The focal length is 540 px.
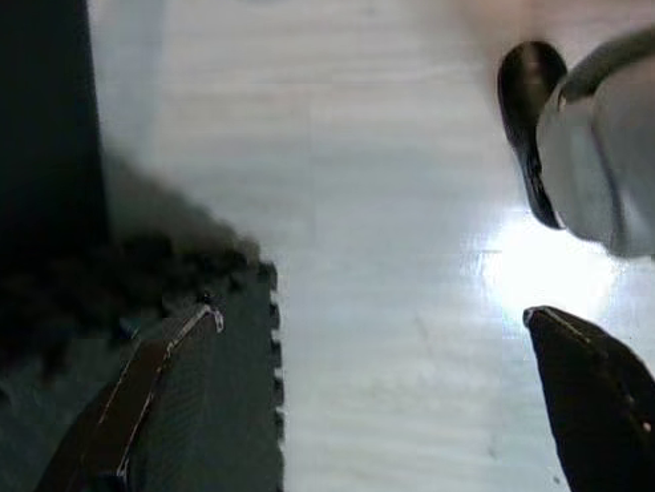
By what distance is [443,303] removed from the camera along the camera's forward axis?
627 mm

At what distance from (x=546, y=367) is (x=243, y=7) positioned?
57.2cm

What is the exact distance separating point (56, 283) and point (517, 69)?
0.49 m

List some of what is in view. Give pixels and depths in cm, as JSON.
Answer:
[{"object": "dark foam mat", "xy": [68, 353], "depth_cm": 41.3}]

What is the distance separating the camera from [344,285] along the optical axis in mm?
645

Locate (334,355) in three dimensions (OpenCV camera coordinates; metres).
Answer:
(0.008, 0.134, 0.668)

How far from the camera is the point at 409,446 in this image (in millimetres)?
682

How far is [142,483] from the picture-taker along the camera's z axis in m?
0.07

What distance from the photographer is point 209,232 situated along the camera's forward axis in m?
0.66

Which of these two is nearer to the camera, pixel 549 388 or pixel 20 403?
pixel 549 388

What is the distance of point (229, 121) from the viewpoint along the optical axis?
2.047 feet

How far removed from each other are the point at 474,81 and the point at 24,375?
48.1 cm

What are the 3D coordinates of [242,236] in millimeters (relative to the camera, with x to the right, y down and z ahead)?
(-101, -11, 652)

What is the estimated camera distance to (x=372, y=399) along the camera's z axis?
0.67 meters

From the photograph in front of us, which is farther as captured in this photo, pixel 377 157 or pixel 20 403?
pixel 377 157

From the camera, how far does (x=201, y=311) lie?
11.1cm

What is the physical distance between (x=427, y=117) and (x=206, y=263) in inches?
11.38
